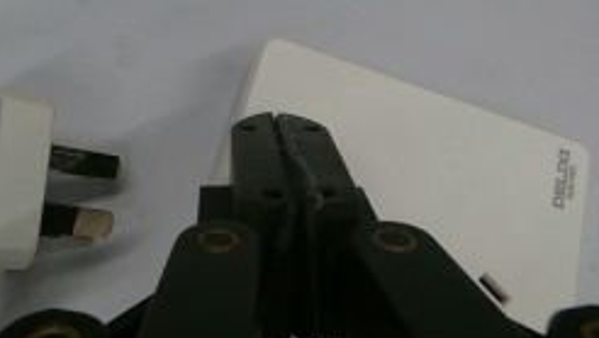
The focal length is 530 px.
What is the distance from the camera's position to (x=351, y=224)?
0.080 meters

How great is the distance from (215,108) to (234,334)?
9.3 cm

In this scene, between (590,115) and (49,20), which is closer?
(49,20)

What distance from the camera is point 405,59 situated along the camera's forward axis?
0.521ft

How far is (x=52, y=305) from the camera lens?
0.399 feet

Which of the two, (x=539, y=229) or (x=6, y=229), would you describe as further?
(x=539, y=229)

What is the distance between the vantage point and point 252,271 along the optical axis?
0.221 ft

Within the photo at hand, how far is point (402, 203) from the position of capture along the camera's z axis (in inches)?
4.78

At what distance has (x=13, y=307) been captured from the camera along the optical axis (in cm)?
11.9

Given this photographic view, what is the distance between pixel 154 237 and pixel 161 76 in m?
0.044

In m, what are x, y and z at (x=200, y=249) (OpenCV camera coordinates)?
(-0.013, 0.011, 0.071)

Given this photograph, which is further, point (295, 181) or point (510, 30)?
point (510, 30)

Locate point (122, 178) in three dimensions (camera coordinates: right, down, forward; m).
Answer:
(-0.046, 0.002, 0.132)

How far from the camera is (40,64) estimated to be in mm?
133

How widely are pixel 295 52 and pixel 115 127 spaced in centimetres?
5.1

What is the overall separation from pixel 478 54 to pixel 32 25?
0.129 meters

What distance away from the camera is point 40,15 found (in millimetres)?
136

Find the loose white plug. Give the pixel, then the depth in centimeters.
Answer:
(1, 178), 9.4 centimeters
